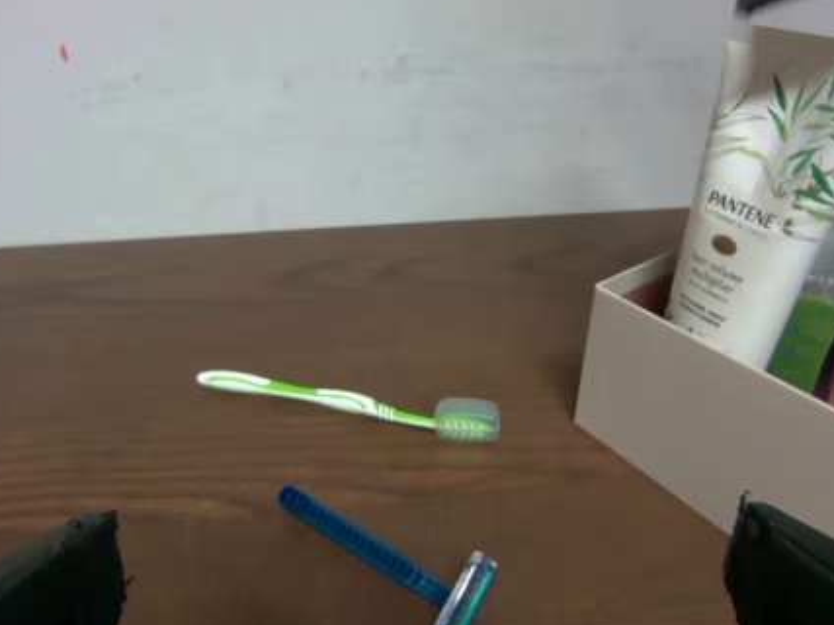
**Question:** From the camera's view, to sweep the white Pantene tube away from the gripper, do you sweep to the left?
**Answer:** no

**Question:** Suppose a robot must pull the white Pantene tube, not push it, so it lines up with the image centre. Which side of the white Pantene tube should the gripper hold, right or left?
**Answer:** left

